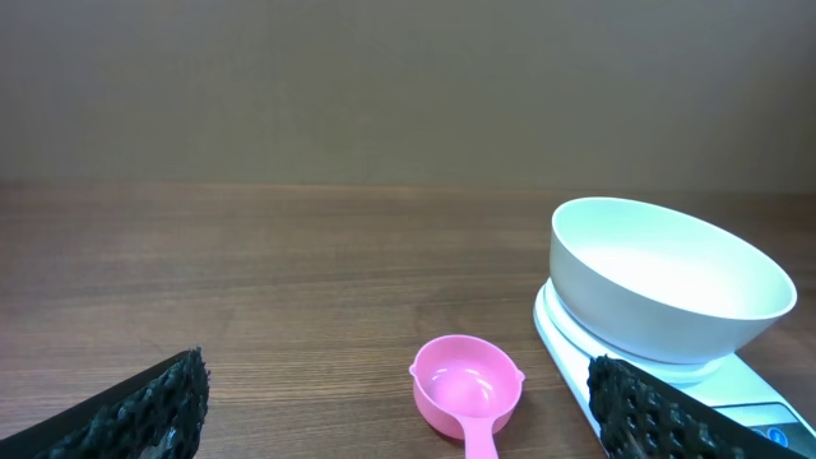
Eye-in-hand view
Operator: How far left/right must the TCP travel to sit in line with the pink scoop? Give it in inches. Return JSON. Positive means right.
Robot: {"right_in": 1.8}
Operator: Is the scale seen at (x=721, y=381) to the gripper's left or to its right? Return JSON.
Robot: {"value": "right"}
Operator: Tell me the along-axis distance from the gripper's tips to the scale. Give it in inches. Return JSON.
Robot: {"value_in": 6.2}
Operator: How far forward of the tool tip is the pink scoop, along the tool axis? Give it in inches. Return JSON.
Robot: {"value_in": 6.2}
